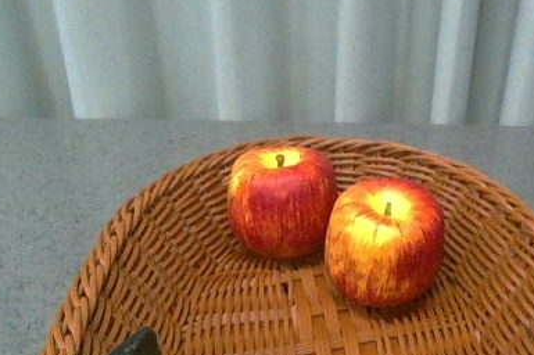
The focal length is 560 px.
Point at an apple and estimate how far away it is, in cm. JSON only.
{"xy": [383, 251], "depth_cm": 28.5}
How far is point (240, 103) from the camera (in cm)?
62.9
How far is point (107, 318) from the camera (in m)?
0.251
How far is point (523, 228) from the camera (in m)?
0.302
